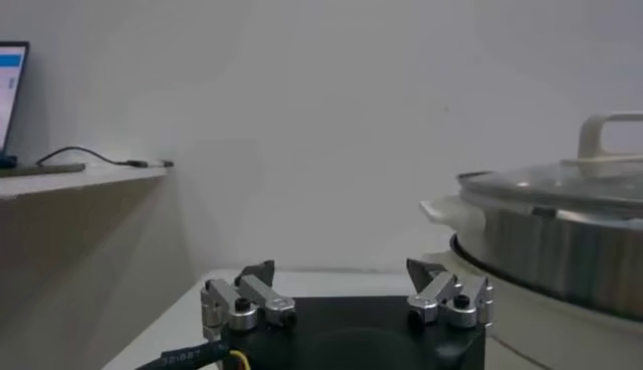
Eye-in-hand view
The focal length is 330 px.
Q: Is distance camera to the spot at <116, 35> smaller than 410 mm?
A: No
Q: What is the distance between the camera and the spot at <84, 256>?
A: That's 692 mm.
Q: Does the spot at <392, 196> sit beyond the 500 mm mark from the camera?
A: Yes
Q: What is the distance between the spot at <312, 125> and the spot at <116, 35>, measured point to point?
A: roughly 429 mm
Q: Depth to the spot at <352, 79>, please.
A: Somewhere near 631 mm.
